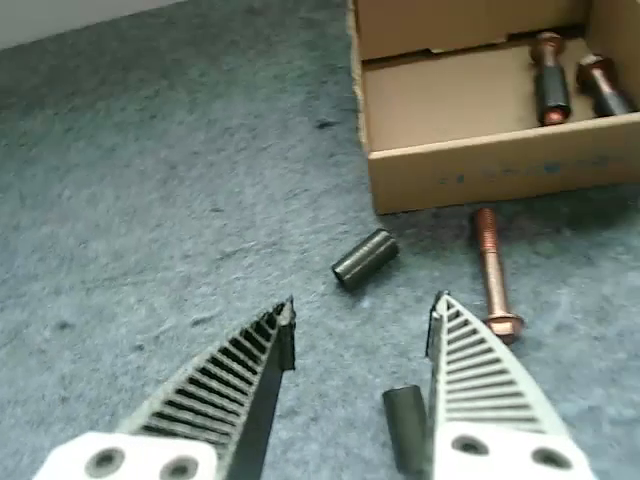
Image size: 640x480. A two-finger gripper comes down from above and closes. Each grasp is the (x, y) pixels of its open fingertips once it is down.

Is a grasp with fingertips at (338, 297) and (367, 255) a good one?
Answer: No

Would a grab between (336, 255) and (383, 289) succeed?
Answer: Yes

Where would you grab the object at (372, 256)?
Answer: [[318, 252], [419, 278]]

